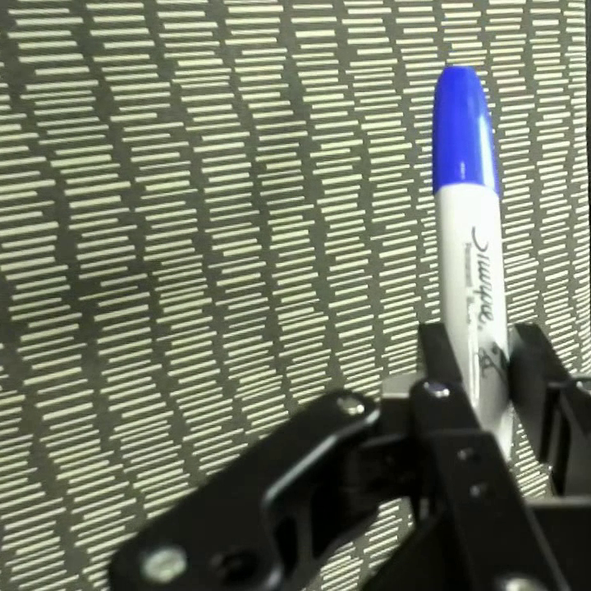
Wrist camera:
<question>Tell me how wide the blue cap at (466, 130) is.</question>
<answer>19 millimeters</answer>
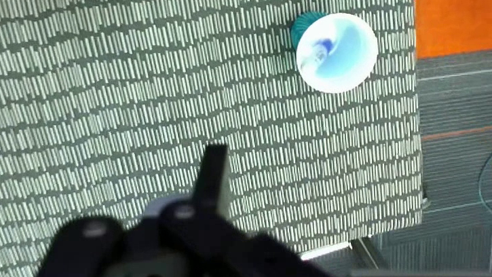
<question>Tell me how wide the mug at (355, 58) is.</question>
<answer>96 millimeters</answer>
